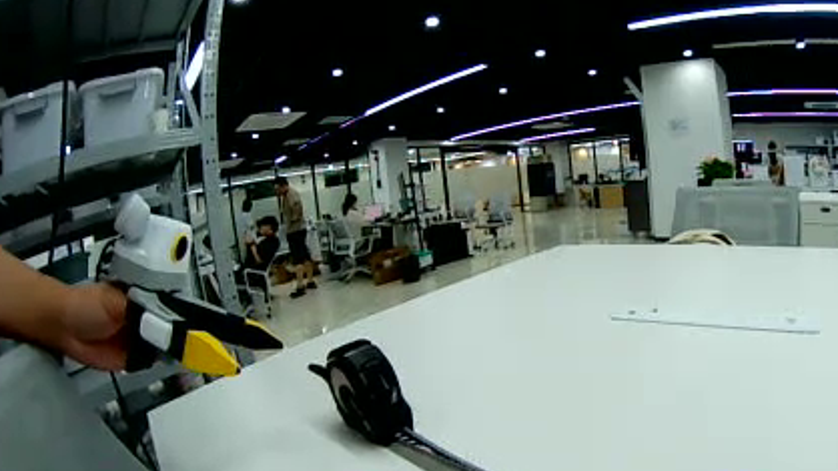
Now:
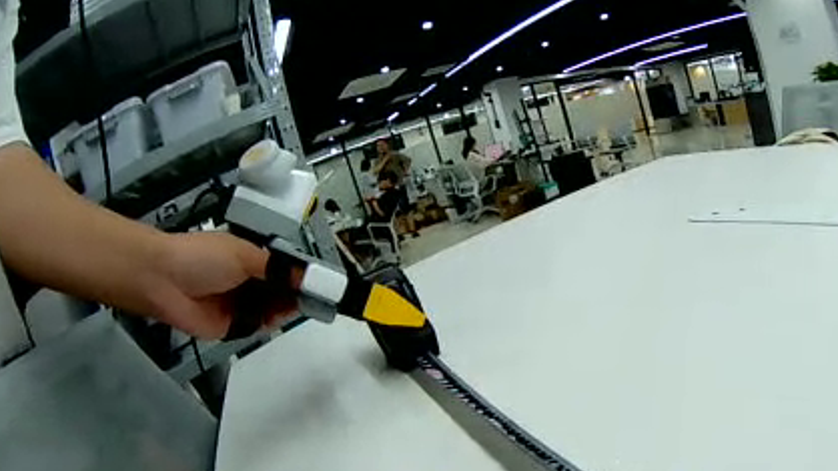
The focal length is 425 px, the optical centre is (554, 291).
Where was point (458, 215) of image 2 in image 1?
[330, 272]
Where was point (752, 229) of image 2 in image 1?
[667, 327]
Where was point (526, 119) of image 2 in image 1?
[410, 183]
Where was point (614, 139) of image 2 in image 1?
[492, 213]
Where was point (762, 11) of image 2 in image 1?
[656, 101]
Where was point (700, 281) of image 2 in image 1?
[636, 372]
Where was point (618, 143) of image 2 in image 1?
[495, 218]
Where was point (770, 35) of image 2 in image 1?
[660, 125]
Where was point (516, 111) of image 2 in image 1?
[402, 173]
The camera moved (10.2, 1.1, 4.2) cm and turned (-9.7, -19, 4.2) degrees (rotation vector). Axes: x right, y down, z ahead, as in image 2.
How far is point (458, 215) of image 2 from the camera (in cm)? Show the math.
Match in image 1: (330, 272)
Lens distortion: too large to triangulate
Estimated depth ≈ 541.2 cm
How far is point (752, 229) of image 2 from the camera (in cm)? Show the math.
Match in image 1: (667, 327)
Lens distortion: too large to triangulate
Estimated depth ≈ 42.2 cm
